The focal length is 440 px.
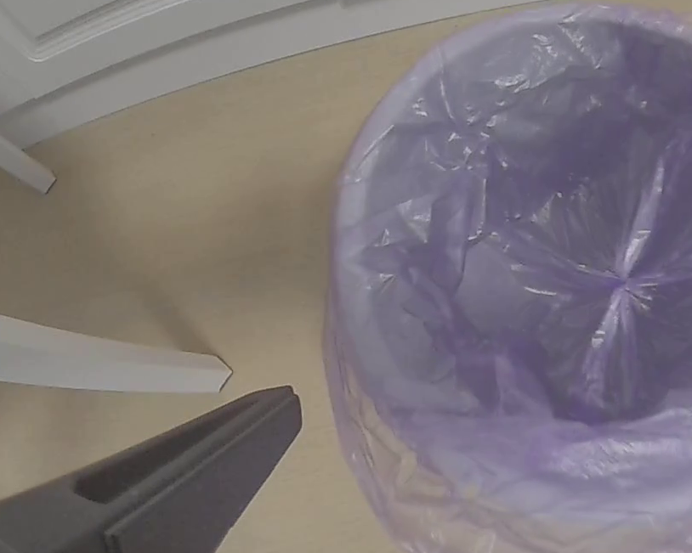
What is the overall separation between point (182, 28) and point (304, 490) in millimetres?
461

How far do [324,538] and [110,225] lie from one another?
1.324 ft

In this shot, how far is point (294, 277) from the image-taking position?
1.456ft

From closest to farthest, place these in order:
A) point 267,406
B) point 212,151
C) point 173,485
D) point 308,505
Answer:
1. point 173,485
2. point 267,406
3. point 308,505
4. point 212,151

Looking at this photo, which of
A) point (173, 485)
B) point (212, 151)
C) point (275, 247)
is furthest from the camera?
point (212, 151)

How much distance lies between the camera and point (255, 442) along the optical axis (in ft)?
0.311

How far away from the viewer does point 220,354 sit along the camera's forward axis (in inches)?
17.73

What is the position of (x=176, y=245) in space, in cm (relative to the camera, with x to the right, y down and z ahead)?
(-18.4, -2.8, 49.0)

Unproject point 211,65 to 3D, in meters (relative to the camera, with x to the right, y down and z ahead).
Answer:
(-0.173, -0.239, 0.500)

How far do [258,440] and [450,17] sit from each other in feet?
1.681

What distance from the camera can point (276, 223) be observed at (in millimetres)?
462

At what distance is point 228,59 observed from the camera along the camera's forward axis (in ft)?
1.628

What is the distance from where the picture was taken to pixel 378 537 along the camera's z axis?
0.375m

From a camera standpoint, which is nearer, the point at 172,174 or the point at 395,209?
the point at 395,209

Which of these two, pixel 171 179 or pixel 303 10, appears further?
pixel 171 179

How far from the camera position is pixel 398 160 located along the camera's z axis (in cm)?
18.7

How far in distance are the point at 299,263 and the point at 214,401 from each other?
157 mm

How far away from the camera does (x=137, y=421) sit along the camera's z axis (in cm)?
46.0

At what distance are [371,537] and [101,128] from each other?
567 mm

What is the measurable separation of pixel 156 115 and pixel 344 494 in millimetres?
474

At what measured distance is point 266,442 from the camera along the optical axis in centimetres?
9.9

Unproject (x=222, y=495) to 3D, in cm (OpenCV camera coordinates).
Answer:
(-2.5, 4.1, 8.4)
